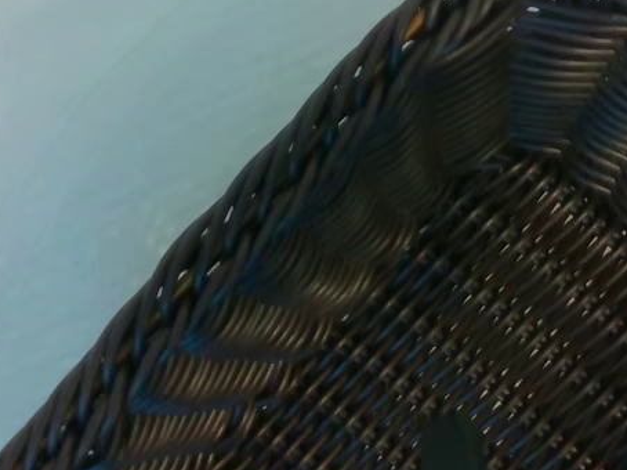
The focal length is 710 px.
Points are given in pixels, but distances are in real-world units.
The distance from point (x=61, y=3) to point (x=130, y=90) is 4.8 centimetres.
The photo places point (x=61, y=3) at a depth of 31.8 centimetres.
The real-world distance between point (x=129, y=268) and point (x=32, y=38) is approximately 10.9 centimetres.
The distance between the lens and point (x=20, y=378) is 33.4 centimetres.
